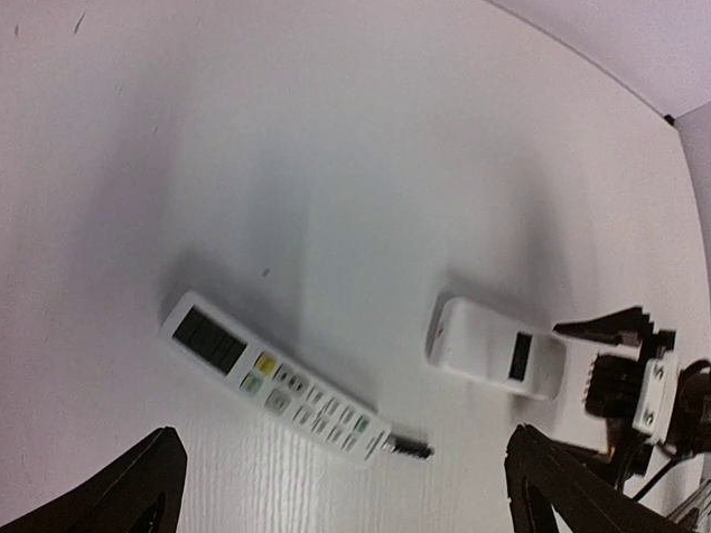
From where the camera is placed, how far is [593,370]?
6.74 inches

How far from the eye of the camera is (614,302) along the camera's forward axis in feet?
1.18

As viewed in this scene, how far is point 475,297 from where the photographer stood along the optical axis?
28.7cm

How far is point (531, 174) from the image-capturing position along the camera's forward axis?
33.9cm

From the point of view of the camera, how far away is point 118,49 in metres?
0.22

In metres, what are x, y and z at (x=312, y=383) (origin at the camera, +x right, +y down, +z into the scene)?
(-0.025, 0.068, 0.215)

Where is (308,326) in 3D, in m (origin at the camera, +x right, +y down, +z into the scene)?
(-0.030, 0.038, 0.239)

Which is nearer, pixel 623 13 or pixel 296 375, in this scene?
pixel 296 375

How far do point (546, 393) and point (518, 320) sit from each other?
0.219 feet

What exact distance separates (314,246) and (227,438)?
13.5 centimetres

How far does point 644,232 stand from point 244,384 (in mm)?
510

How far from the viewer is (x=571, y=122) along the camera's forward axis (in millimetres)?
389

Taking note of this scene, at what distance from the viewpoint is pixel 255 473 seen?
21.0 cm

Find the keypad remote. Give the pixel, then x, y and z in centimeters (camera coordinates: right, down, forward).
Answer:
[277,380], at (-4.4, 6.4, 20.6)

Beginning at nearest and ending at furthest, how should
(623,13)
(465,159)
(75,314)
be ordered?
(75,314), (465,159), (623,13)

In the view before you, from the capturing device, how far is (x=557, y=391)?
0.924 feet

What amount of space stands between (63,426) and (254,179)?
0.672 feet

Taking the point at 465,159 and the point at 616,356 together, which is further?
the point at 465,159
